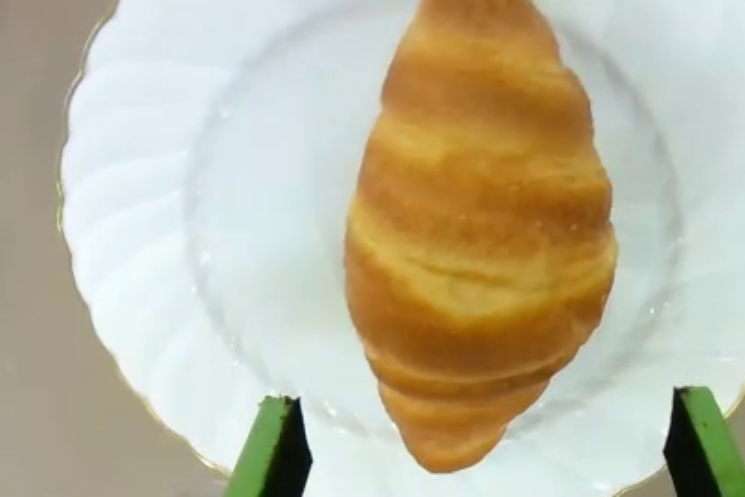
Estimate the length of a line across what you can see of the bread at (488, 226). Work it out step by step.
Real size ≈ 6.5 cm
Opposite edges: (358, 191), (615, 262)
Apparent size = √((615 - 358)² + (262 - 191)²) = 267 px
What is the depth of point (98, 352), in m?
0.216
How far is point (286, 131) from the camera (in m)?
0.173
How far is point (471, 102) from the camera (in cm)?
13.9
